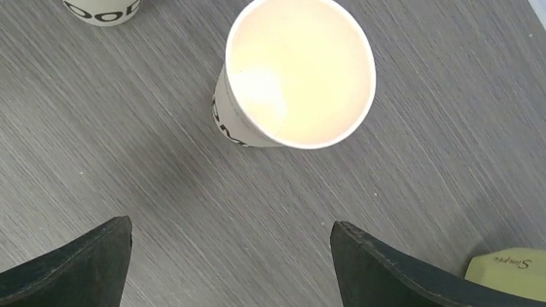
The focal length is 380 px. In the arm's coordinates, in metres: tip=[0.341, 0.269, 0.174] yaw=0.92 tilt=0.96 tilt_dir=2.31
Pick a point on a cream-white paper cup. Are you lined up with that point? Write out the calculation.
Cream-white paper cup: at (231, 100)
Where the gripper would land if it went straight down: (182, 219)
Error right in the picture ≈ 0.014 m
Error up in the picture ≈ 0.068 m
Picture right, in the arm's axes = (cos(yaw), sin(yaw)) = (cos(0.92), sin(0.92)) = (0.606, 0.796)
Picture up, in the arm's axes = (-sin(yaw), cos(yaw)) = (-0.796, 0.606)
Move = error right × picture right + error up × picture up = 0.014 × (0.606, 0.796) + 0.068 × (-0.796, 0.606) = (-0.046, 0.052) m
Goal = tip + move = (0.341, 0.269) + (-0.046, 0.052) = (0.295, 0.321) m
Length of the move = √((-0.046)² + 0.052²) = 0.069 m
Lined up (within 0.02 m)? 0.069 ≥ 0.02, so no
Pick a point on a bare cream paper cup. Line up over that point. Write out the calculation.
Bare cream paper cup: at (296, 87)
Where the gripper would land if it went straight down: (182, 219)
Error right in the picture ≈ 0.081 m
Error up in the picture ≈ 0.103 m
Picture right, in the arm's axes = (cos(yaw), sin(yaw)) = (cos(0.92), sin(0.92)) = (0.606, 0.796)
Picture up, in the arm's axes = (-sin(yaw), cos(yaw)) = (-0.796, 0.606)
Move = error right × picture right + error up × picture up = 0.081 × (0.606, 0.796) + 0.103 × (-0.796, 0.606) = (-0.033, 0.127) m
Goal = tip + move = (0.341, 0.269) + (-0.033, 0.127) = (0.308, 0.396) m
Length of the move = √((-0.033)² + 0.127²) = 0.131 m
Lined up before moving (within 0.02 m)? 0.131 ≥ 0.02, so no
